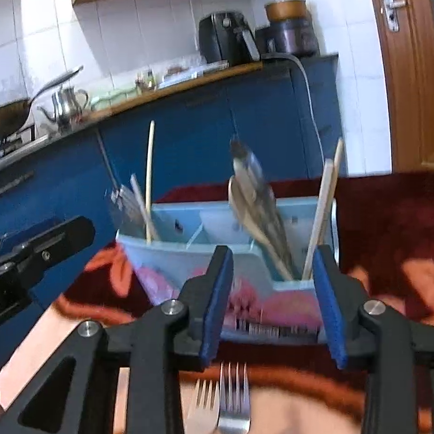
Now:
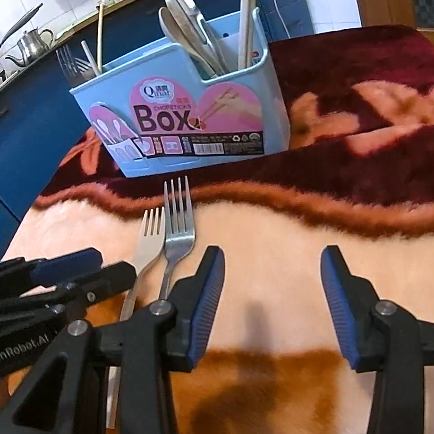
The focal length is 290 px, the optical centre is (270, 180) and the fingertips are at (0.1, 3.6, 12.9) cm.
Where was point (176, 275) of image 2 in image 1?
out of view
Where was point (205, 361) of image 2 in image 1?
out of view
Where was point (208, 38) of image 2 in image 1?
[276, 222]
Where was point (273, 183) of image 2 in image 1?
[326, 377]
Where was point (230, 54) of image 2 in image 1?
[297, 241]
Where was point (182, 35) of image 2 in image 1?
[248, 211]
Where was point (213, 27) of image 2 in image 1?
[282, 209]
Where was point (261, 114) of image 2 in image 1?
[322, 317]
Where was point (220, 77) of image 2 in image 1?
[292, 284]
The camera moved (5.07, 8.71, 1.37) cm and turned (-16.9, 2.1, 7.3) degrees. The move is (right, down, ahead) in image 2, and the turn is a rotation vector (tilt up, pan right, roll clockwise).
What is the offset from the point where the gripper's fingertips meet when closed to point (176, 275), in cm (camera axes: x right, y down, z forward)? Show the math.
In image 1: out of view, so can't triangulate
Depth ≈ 17.3 cm
Right of the camera ≈ -6.1 cm
Down from the camera ≈ 6.1 cm
Offset = (right, down, depth) - fingertips = (-6.1, 6.1, 17.3) - (0.1, 3.6, 12.9) = (-6.2, 2.5, 4.4) cm
Between the fingers? no
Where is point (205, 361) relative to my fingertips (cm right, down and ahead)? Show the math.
In image 1: out of view, so can't triangulate
Depth ≈ 12.7 cm
Right of the camera ≈ -3.4 cm
Down from the camera ≈ 9.4 cm
Offset = (right, down, depth) - fingertips = (-3.4, 9.4, 12.7) - (0.1, 3.6, 12.9) = (-3.5, 5.8, -0.2) cm
Between the fingers? no
